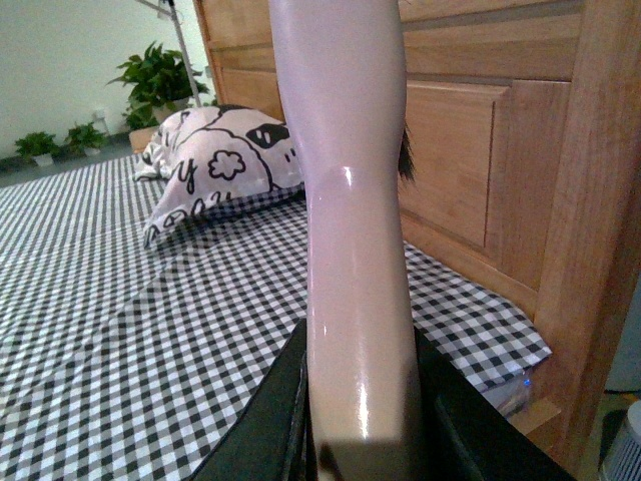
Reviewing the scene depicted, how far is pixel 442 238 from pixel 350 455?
51.1 centimetres

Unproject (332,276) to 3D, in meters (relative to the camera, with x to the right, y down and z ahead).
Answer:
(0.003, 0.007, 0.086)

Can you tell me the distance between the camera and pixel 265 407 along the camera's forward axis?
0.069 metres

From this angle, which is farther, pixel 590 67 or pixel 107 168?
pixel 107 168

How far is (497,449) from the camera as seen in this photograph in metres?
0.061

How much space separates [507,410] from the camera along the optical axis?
1.382 ft

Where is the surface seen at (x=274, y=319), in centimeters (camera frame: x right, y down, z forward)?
(-5.9, 9.6, 51.8)

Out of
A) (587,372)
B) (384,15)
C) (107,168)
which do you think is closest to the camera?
(384,15)

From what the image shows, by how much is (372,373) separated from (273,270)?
555 millimetres

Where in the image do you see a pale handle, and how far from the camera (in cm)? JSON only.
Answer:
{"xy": [352, 200], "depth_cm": 9.2}

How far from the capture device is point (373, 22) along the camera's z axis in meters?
0.107

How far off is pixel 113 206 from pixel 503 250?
0.937 meters

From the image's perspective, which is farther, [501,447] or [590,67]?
[590,67]

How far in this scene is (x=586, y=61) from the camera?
312 mm

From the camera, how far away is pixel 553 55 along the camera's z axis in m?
0.338

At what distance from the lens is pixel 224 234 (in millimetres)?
766

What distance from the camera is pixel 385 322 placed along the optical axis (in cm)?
8.0

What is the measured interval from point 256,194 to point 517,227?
1.685 ft
